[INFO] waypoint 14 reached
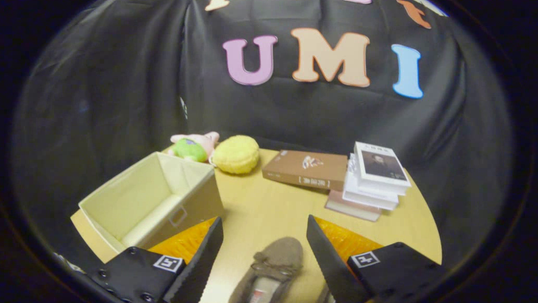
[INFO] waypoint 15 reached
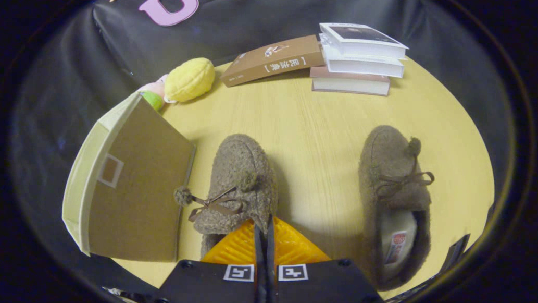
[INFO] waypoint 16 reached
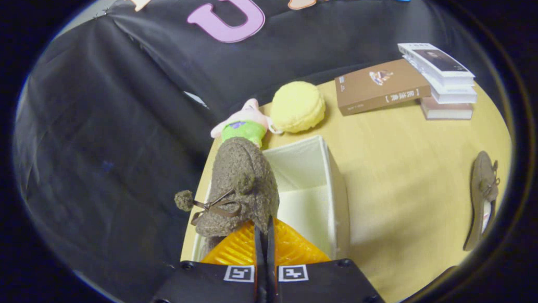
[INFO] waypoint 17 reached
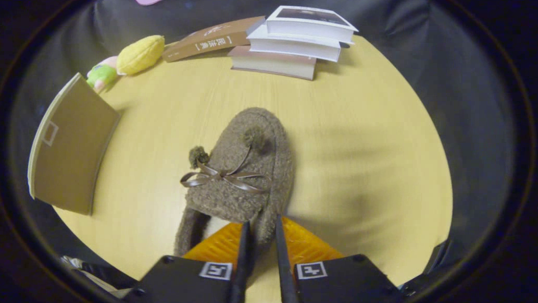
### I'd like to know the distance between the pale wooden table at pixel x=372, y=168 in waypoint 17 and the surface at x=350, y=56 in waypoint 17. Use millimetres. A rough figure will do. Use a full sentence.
Measured point to point, the pale wooden table at pixel x=372, y=168 in waypoint 17 and the surface at x=350, y=56 in waypoint 17 are 310 mm apart.

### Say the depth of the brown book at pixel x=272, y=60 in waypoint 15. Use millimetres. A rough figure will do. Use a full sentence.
The camera is separated from the brown book at pixel x=272, y=60 in waypoint 15 by 347 mm.

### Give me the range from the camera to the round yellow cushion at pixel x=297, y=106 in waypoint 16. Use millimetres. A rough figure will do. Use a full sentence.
In camera coordinates, the round yellow cushion at pixel x=297, y=106 in waypoint 16 has a depth of 410 mm.

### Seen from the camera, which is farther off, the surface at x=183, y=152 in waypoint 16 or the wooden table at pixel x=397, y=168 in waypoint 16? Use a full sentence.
As for the surface at x=183, y=152 in waypoint 16 and the wooden table at pixel x=397, y=168 in waypoint 16, the farther away is the surface at x=183, y=152 in waypoint 16.

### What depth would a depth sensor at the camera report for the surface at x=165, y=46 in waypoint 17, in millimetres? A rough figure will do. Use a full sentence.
The surface at x=165, y=46 in waypoint 17 lies at roughly 438 mm from the camera.

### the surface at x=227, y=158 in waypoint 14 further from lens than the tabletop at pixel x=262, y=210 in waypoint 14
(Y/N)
Y

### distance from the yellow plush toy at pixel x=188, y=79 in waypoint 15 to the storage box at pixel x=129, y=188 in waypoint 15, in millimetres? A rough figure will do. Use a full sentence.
The distance from the yellow plush toy at pixel x=188, y=79 in waypoint 15 to the storage box at pixel x=129, y=188 in waypoint 15 is 349 mm.

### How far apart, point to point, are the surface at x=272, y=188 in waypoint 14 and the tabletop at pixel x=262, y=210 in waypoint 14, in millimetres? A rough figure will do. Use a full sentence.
A straight line from the surface at x=272, y=188 in waypoint 14 to the tabletop at pixel x=262, y=210 in waypoint 14 would be 95 mm long.

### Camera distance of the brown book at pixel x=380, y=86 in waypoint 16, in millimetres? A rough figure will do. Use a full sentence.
The camera depth at the brown book at pixel x=380, y=86 in waypoint 16 is 351 mm.

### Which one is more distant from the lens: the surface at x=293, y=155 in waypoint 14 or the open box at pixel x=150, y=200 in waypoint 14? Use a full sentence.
Measured from the camera, the farther of the surface at x=293, y=155 in waypoint 14 and the open box at pixel x=150, y=200 in waypoint 14 is the surface at x=293, y=155 in waypoint 14.

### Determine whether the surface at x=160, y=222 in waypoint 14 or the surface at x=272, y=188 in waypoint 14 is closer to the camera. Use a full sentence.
The nearer to the camera, of the surface at x=160, y=222 in waypoint 14 and the surface at x=272, y=188 in waypoint 14, is the surface at x=160, y=222 in waypoint 14.

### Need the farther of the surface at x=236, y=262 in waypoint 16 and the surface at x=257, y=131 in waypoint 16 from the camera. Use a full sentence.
Of the surface at x=236, y=262 in waypoint 16 and the surface at x=257, y=131 in waypoint 16, the one farther from the camera is the surface at x=257, y=131 in waypoint 16.

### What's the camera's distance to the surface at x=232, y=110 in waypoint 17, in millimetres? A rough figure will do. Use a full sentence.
Along the camera's viewing axis, the surface at x=232, y=110 in waypoint 17 is 259 mm out.

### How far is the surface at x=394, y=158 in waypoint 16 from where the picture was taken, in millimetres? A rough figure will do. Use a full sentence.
The surface at x=394, y=158 in waypoint 16 lies at roughly 290 mm from the camera.

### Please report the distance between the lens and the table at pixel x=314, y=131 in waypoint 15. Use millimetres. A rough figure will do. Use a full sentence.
The table at pixel x=314, y=131 in waypoint 15 appears at a camera distance of 279 mm.

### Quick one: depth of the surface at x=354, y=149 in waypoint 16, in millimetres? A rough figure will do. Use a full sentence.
Looking through the camera, the surface at x=354, y=149 in waypoint 16 is about 359 mm away.

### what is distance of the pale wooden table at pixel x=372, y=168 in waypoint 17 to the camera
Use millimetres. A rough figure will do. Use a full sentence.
From where the picture was taken, the pale wooden table at pixel x=372, y=168 in waypoint 17 is about 209 mm away.

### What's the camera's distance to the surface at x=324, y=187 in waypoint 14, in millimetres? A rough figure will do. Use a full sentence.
Seen from the camera, the surface at x=324, y=187 in waypoint 14 lies at a depth of 460 mm.

